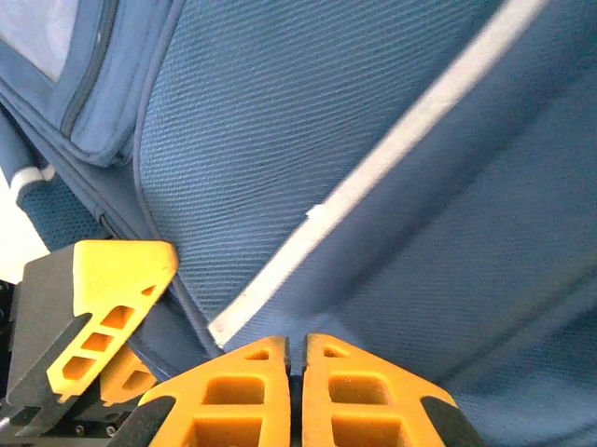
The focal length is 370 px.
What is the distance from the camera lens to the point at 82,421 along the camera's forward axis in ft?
0.444

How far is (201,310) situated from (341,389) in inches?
2.76

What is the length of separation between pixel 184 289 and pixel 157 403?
75 mm

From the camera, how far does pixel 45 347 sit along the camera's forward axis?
124 mm

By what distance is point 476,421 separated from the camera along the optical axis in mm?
101

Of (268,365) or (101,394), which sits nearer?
(268,365)

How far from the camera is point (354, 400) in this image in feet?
0.240

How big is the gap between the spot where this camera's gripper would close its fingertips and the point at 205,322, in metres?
0.049

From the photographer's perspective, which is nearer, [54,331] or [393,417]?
[393,417]

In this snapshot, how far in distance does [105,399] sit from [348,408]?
0.109m

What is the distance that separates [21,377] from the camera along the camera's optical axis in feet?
0.411

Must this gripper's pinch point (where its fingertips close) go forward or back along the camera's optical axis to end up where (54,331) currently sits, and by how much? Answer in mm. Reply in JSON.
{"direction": "forward", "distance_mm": 30}

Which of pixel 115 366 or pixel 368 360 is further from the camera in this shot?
pixel 115 366

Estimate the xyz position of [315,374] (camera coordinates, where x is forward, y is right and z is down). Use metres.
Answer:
(0.071, 0.003, 0.030)

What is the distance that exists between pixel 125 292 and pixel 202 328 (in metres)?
0.029

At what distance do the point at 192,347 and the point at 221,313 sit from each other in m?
0.020

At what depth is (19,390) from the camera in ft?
0.411

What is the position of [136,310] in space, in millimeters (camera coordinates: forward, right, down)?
(127, -57, 31)

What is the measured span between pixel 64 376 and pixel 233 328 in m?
0.059

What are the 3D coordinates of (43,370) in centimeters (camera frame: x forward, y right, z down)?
(12.4, -8.8, 5.1)

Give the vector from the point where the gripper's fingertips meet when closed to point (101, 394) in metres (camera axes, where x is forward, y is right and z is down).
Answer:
(0.035, -0.072, 0.026)

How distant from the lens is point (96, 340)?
125mm

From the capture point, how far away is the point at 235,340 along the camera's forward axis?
12.1 cm

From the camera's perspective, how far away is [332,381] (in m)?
0.071
